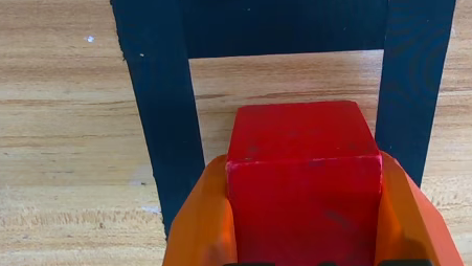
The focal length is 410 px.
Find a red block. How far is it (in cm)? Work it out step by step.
Location: (304, 161)
Edge pixels: (228, 192), (379, 184)
Size in pixels = sqrt((379 - 228)^2 + (192 - 184)^2) = 151 px
Actual size: about 3.9 cm
Distance from the camera = focal length * actual size / size in pixels = 410 * 3.9 / 151 = 10.6 cm
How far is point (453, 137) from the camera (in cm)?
14.7
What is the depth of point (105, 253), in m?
0.177
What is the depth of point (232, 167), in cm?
10.4
